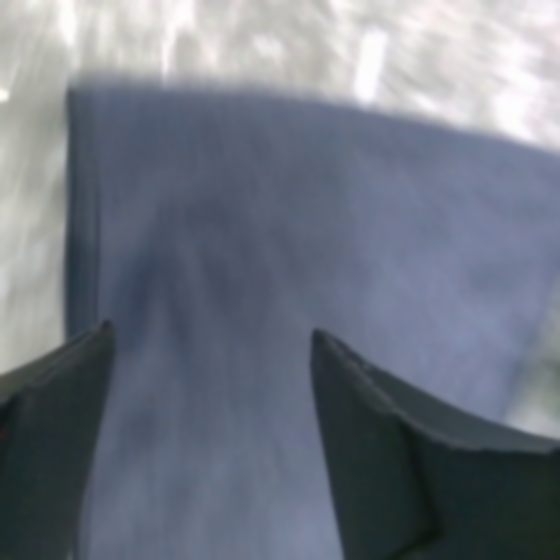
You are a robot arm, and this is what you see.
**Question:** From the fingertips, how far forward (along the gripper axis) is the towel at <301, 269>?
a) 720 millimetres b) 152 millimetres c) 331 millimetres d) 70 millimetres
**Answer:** d

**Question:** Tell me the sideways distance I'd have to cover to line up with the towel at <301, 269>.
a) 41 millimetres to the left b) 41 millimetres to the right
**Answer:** b

